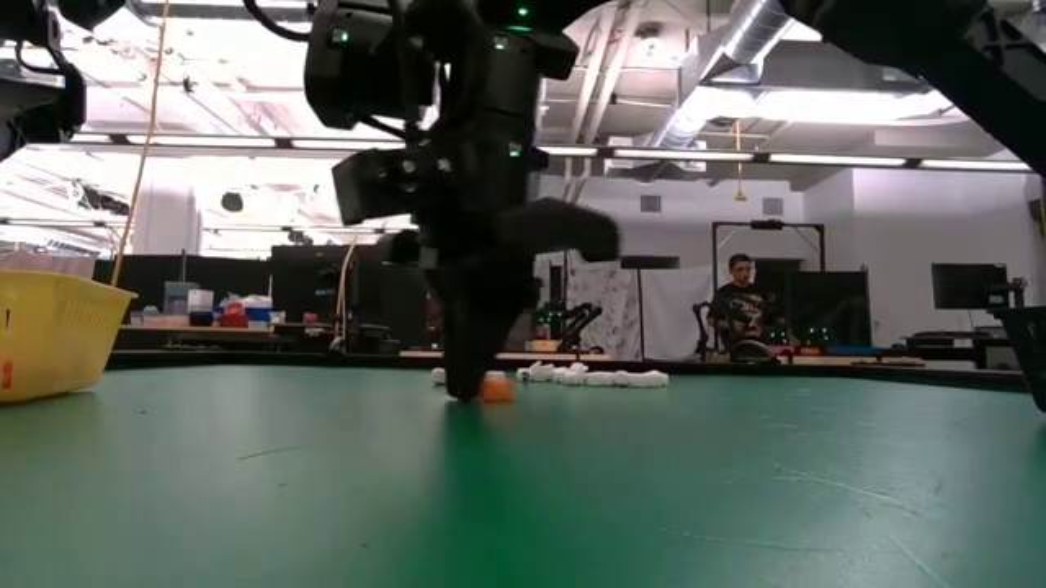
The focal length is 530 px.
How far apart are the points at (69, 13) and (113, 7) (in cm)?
3.7
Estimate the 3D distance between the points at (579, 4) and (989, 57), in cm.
26.7
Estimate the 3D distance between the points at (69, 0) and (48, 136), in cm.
18.4
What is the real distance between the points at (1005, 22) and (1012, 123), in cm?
6.6
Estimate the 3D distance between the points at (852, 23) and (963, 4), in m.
0.061
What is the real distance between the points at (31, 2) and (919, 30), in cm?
77.5
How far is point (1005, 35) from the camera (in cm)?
34.7
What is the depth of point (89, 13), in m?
0.447
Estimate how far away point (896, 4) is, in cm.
34.6
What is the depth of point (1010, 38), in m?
0.347
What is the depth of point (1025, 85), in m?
0.344
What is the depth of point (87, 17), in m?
0.449
